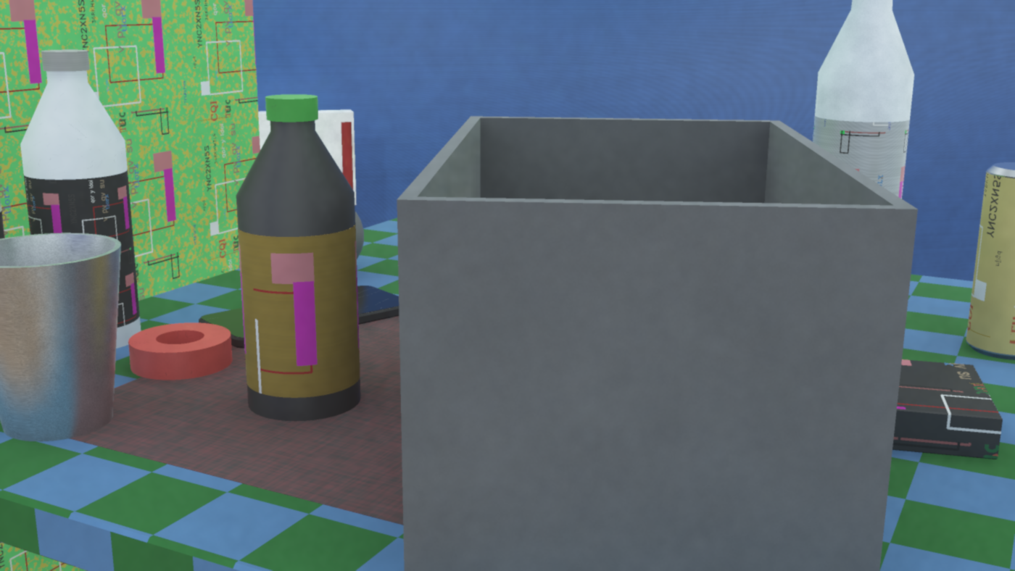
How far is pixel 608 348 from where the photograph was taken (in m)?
0.438

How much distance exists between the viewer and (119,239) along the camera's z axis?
0.774m

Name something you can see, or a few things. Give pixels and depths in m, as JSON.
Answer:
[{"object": "cup", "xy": [57, 334], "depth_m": 0.602}, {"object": "box", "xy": [945, 411], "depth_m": 0.608}]

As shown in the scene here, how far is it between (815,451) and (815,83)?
3.356 metres

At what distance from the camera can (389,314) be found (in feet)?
2.819

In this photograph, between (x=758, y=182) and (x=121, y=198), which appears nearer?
(x=758, y=182)

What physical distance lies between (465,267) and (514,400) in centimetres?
5.9

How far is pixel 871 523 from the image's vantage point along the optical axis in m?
0.451

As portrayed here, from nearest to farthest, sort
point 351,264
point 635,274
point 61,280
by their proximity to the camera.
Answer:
point 635,274
point 61,280
point 351,264

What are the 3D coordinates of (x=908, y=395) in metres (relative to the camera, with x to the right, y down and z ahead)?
(0.232, 0.064, 0.633)

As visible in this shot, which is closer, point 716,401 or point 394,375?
point 716,401

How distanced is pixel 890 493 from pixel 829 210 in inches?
8.43

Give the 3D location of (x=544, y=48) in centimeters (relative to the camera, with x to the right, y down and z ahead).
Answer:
(11.4, -72.8, 335.1)

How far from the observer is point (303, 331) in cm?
64.0

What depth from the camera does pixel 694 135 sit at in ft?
2.311

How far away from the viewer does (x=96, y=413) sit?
0.635 meters

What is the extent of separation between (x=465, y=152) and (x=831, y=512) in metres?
0.285

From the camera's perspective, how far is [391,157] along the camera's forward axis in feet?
10.902
